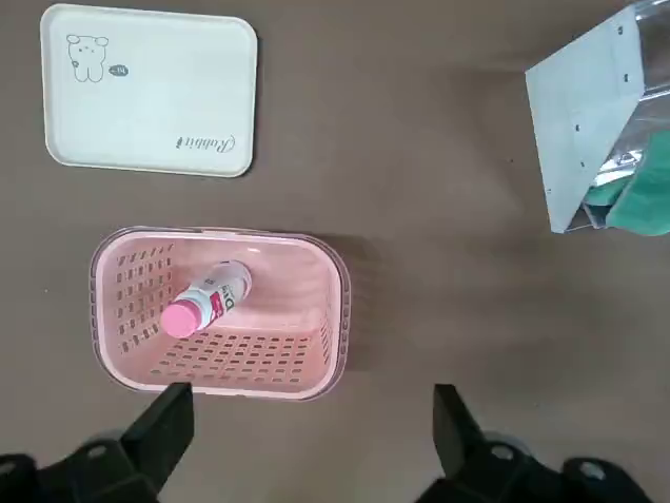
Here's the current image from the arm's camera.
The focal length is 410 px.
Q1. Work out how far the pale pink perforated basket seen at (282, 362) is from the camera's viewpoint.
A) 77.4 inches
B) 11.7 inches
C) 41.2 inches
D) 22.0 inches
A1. D)

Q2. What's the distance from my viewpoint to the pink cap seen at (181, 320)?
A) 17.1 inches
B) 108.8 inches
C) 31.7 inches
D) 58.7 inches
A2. A)

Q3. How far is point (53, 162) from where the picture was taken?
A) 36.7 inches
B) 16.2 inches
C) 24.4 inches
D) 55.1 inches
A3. C)

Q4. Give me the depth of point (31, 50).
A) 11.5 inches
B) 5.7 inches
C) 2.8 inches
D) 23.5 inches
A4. D)

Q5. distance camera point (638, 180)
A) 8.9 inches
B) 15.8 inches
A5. B)

